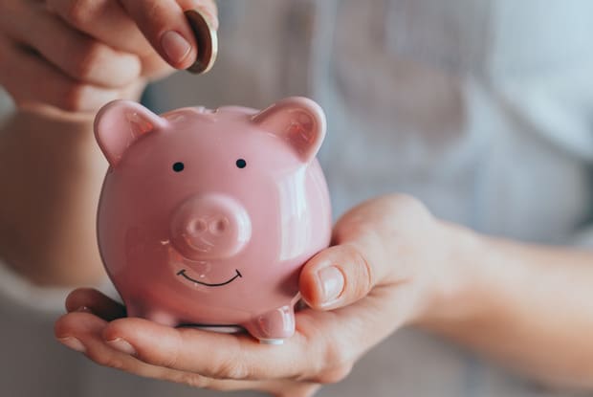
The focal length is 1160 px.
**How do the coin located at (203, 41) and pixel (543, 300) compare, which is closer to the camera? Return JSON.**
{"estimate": "coin located at (203, 41)"}

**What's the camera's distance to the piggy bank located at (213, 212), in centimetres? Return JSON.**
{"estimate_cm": 41.7}

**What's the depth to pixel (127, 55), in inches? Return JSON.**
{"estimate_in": 19.2}

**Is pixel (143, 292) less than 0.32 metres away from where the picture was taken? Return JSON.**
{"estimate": false}

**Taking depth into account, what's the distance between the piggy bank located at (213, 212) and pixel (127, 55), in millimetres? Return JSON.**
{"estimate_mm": 105}

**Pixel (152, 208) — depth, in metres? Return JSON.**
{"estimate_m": 0.426}

